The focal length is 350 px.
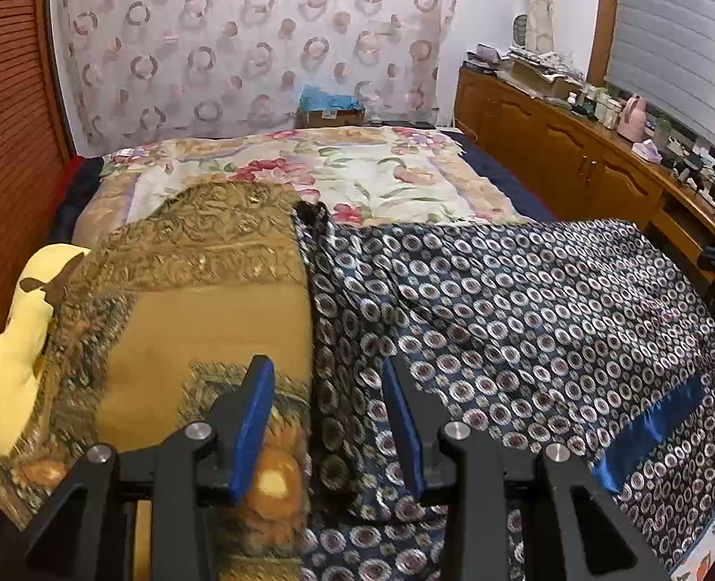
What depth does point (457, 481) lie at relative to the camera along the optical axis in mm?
64

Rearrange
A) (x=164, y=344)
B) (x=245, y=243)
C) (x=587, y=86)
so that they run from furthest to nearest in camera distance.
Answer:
(x=587, y=86)
(x=245, y=243)
(x=164, y=344)

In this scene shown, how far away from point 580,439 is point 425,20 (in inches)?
85.71

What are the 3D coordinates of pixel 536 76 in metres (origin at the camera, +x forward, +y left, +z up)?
(1.358, -0.966, 1.091)

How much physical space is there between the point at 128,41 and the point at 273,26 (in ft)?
2.61

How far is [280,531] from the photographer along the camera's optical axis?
0.12 meters

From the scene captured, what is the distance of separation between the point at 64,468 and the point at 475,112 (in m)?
2.36

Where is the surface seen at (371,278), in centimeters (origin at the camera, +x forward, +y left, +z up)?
(26.5, -1.1, 0.9)

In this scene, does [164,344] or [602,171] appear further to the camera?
[602,171]

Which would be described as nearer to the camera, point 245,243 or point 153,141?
point 245,243

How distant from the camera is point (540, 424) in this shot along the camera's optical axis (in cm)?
20.7

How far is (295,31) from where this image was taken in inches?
57.04

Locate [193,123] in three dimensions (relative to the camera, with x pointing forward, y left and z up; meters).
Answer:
(1.608, 0.908, 0.941)

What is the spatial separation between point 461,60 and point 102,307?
94.50 inches

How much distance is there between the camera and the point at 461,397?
22.0 cm

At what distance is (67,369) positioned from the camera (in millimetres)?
155

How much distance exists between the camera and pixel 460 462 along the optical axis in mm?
68

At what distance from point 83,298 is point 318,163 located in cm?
97.6

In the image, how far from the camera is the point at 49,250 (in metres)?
0.34

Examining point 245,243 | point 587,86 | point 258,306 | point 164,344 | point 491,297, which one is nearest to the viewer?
point 164,344

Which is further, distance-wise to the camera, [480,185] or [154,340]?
[480,185]

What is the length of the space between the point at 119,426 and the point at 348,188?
0.90 meters

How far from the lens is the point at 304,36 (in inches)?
58.32
